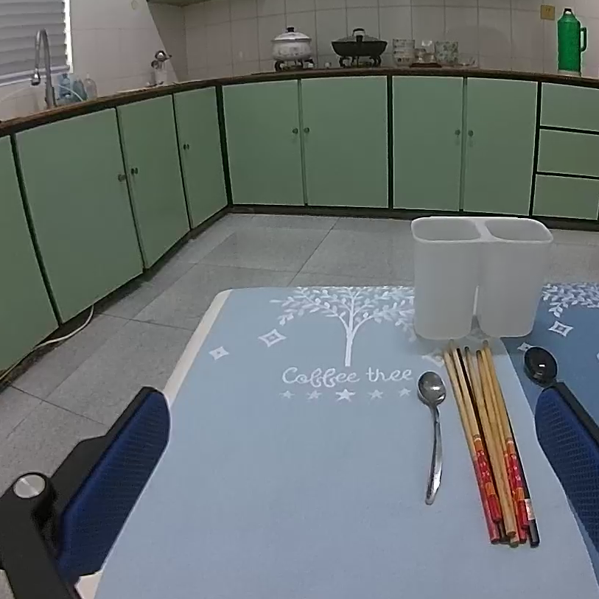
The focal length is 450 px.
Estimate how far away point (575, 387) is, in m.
0.41
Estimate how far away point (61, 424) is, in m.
1.02
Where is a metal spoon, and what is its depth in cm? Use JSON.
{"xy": [432, 390], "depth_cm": 42.0}
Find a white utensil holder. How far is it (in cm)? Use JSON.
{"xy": [485, 267], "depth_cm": 46.8}
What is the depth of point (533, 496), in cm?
29.9
